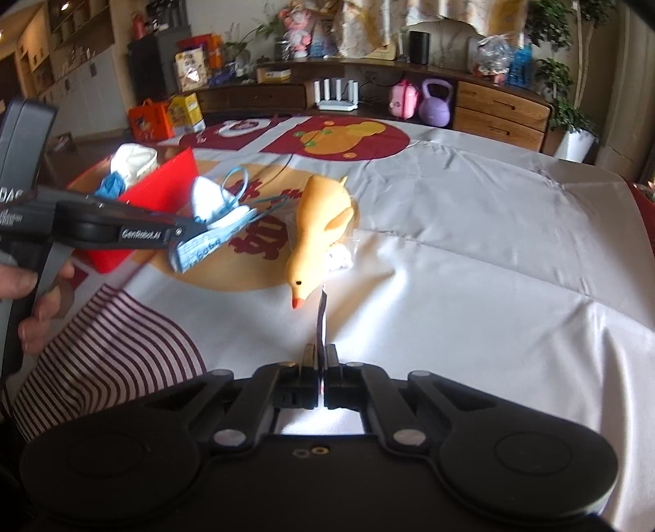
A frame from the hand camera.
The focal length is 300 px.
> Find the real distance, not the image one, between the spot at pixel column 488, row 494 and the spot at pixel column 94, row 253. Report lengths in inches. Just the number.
13.5
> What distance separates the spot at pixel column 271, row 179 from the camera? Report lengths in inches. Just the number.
14.6
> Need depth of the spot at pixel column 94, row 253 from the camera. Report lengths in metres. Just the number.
0.251
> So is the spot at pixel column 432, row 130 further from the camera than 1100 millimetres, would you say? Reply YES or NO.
NO
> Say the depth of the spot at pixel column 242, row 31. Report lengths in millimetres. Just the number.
1615
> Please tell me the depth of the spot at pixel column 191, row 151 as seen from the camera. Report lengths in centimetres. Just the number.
33.0
